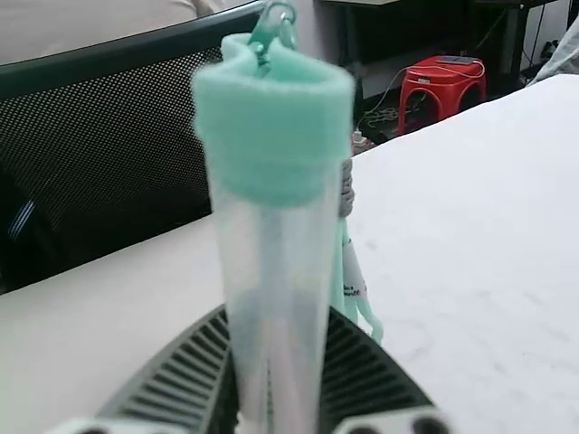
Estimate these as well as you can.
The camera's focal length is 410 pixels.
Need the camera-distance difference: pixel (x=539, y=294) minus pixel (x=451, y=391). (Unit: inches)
It's 1.3 inches deeper.
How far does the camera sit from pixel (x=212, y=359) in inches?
5.2 inches, roughly.
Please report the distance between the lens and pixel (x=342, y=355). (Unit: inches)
5.3 inches from the camera.
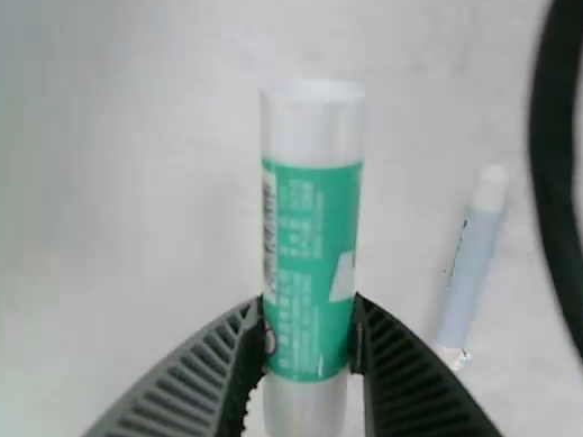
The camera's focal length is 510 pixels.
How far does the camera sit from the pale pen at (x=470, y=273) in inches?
7.8 inches, roughly.
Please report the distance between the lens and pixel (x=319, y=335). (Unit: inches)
4.6 inches from the camera.
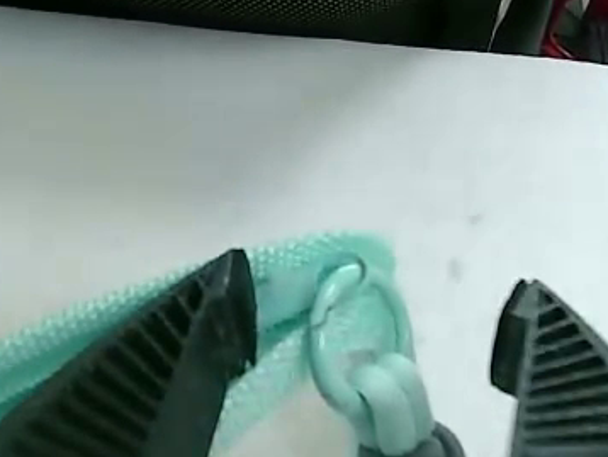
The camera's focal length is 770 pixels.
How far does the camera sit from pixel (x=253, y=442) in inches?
10.8 inches, roughly.
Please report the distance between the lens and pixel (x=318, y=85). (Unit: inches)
12.7 inches from the camera.
